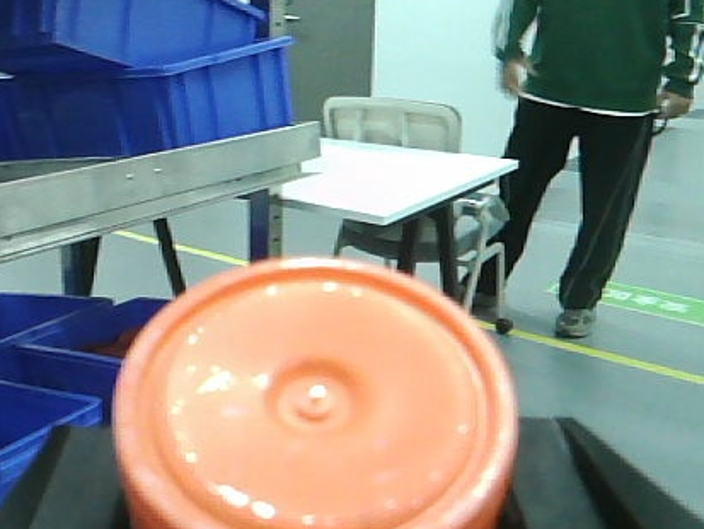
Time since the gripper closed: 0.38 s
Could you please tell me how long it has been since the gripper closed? 0.38 s
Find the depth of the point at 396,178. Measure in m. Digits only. 2.39
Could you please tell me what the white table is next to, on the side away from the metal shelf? The white table is next to a person standing in dark trousers.
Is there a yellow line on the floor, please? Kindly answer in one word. Yes
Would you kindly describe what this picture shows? A round, glossy orange object is held close to the camera in an indoor workspace with blue bins on a metal rack, a white table, a chair and a standing person.
